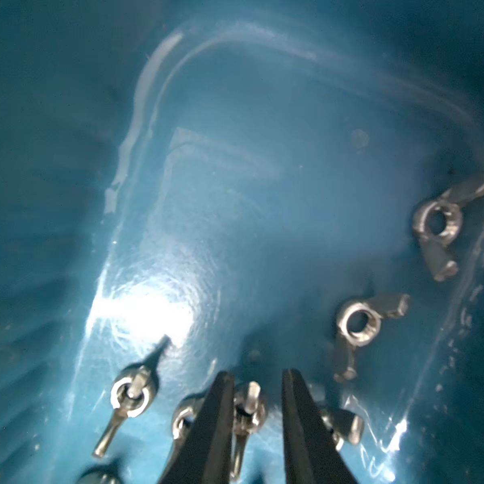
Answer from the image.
What's the move from fingertips to the storage box at (229, 209), per gripper axis, in inches? Left by 0.2 in / up by 2.0 in / forward by 1.4 in.
